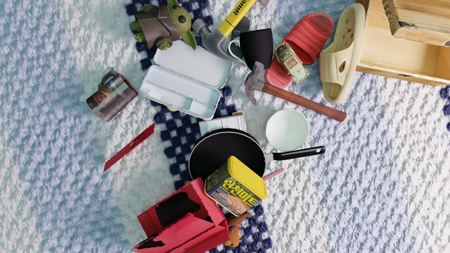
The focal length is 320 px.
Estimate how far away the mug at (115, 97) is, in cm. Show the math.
Opposite edges: (126, 79), (93, 112)
True span ≈ 12.3 cm
Span in the image = √((126 - 93)² + (112 - 79)²) = 47 px
Distance = focal length · true span / span in the image = 320 · 12.3 / 47 = 83.7 cm
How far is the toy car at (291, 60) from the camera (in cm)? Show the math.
Opposite edges: (278, 45), (303, 79)
True span ≈ 11.0 cm
Span in the image = √((303 - 278)² + (79 - 45)²) = 42 px
Distance = focal length · true span / span in the image = 320 · 11.0 / 42 = 83.8 cm
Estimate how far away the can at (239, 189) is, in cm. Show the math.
Opposite edges: (214, 171), (256, 203)
True span ≈ 13.5 cm
Span in the image = √((256 - 214)² + (203 - 171)²) = 53 px
Distance = focal length · true span / span in the image = 320 · 13.5 / 53 = 81.5 cm
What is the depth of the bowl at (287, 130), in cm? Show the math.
Opposite edges: (265, 130), (309, 130)
True span ≈ 11.9 cm
Span in the image = 309 - 265 = 44 px
Distance = focal length · true span / span in the image = 320 · 11.9 / 44 = 86.5 cm
